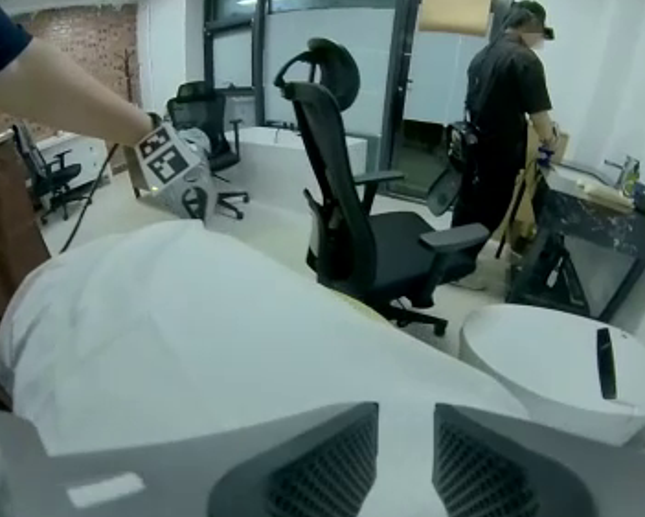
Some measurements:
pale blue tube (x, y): Pale blue tube not found
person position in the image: <506, 131>
